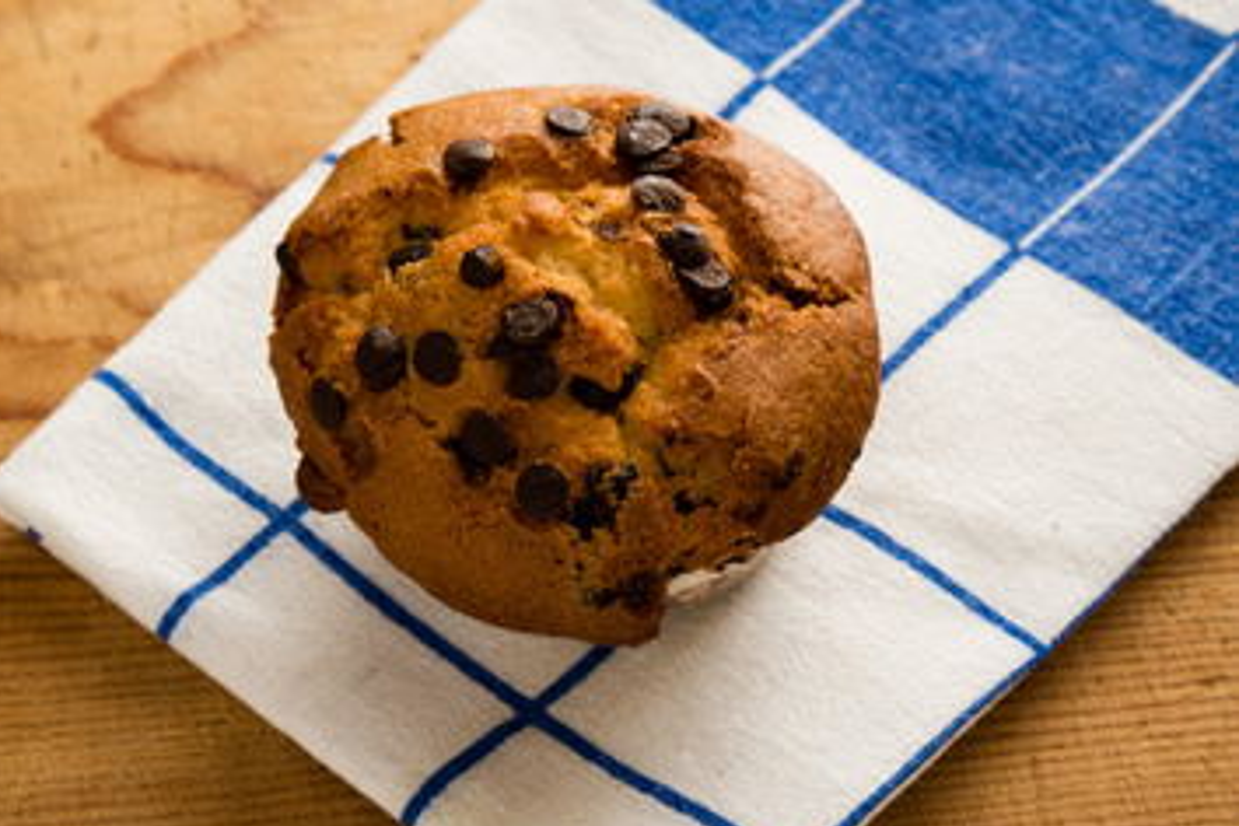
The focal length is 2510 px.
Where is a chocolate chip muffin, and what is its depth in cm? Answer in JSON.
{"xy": [572, 355], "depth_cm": 33.9}
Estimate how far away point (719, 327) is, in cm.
34.3
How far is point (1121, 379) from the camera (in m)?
0.393
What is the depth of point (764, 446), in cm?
34.1
